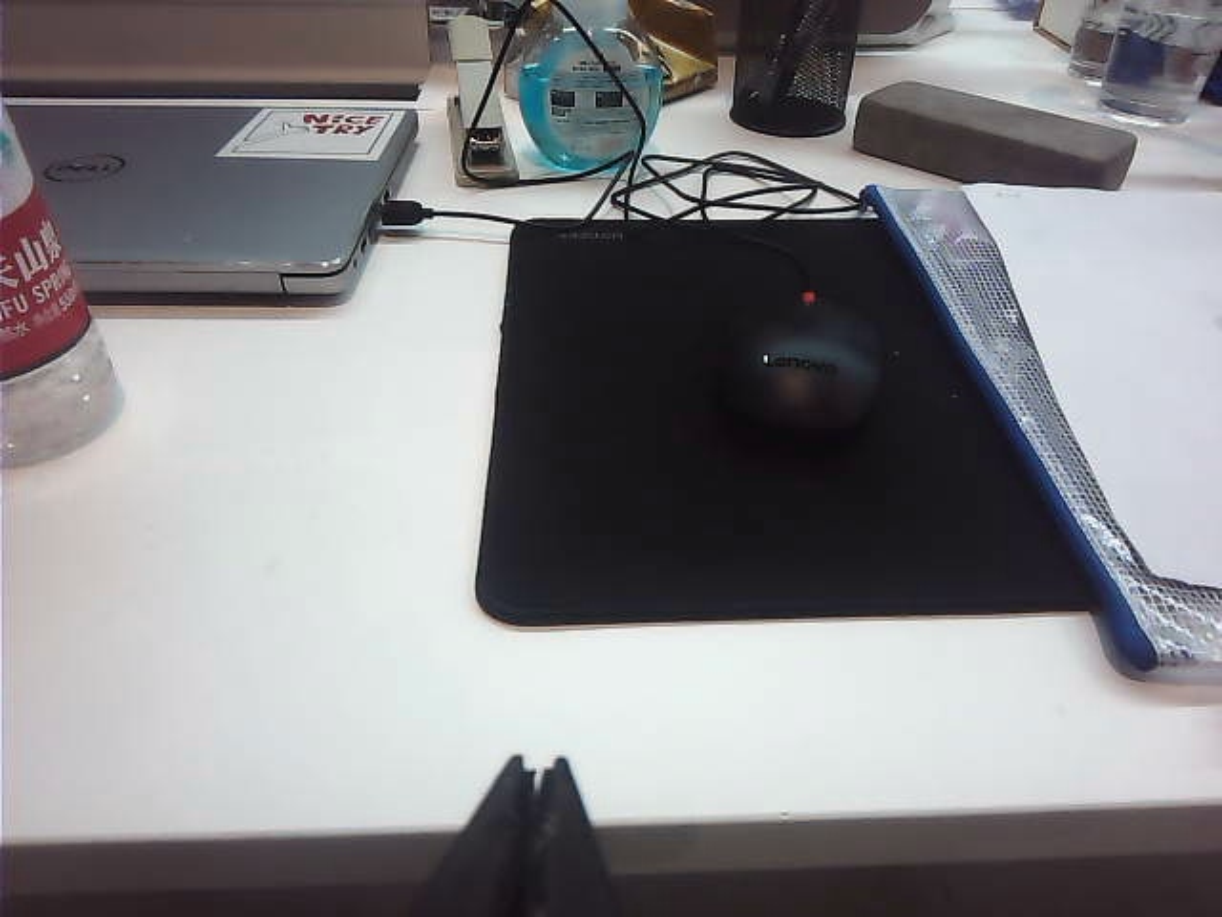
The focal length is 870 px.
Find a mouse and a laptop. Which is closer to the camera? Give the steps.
Mouse: pixel (799, 371), depth ≈ 32.1 cm
Laptop: pixel (176, 199), depth ≈ 44.7 cm
Compare the depths: 32.1 < 44.7
Closer: mouse
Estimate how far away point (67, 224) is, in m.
0.42
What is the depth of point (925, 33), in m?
0.82
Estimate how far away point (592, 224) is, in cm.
48.2
